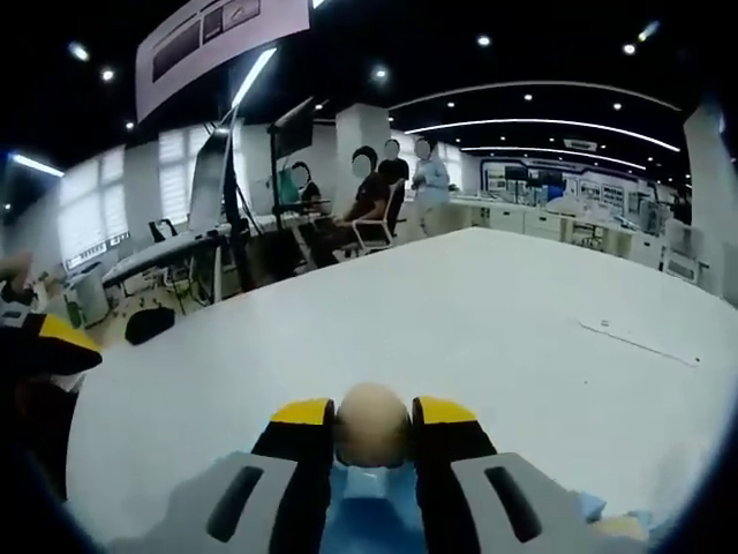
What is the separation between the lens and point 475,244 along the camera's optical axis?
61.7 centimetres

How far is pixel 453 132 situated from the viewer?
194.56 inches

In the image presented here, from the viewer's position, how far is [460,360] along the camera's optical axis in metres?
0.207

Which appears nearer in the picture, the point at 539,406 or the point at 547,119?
the point at 539,406

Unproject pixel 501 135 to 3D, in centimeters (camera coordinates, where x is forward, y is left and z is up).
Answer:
(445.4, -308.6, 361.3)

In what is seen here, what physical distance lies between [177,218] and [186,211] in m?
0.195

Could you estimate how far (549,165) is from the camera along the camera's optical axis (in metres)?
4.034

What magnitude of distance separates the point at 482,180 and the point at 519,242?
18.350 ft

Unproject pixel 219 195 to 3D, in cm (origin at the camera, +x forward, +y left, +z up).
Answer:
(34.3, 26.7, 15.7)

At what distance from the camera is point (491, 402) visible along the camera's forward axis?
15.5 centimetres

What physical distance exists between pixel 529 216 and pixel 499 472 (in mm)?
2580

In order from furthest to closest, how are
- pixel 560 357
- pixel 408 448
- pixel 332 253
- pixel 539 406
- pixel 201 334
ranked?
pixel 332 253 → pixel 201 334 → pixel 560 357 → pixel 539 406 → pixel 408 448

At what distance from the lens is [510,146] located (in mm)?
4425

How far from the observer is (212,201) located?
364 mm

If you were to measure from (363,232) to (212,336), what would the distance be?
176.4cm

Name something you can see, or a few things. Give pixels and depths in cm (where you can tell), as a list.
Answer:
- thin flat strip [640,343]
- tan egg [371,425]: 8.7 cm
- blue egg tray [367,519]

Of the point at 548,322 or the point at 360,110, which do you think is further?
the point at 360,110

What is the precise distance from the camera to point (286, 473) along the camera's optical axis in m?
0.049
